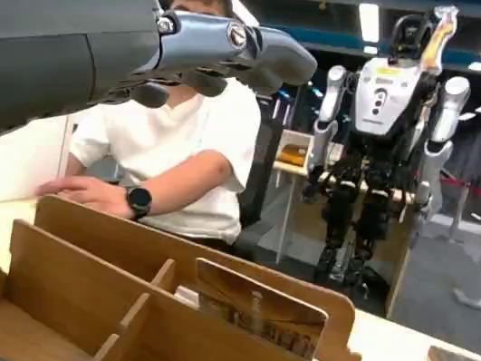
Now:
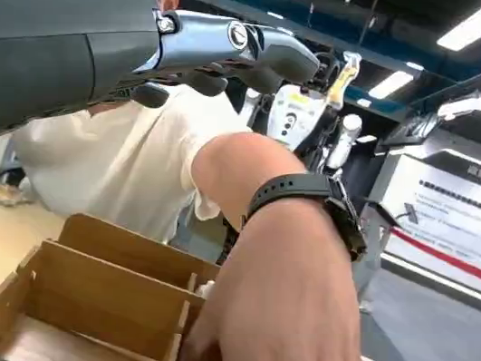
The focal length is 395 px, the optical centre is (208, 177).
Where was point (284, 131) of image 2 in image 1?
[375, 109]
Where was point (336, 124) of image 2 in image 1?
[437, 92]
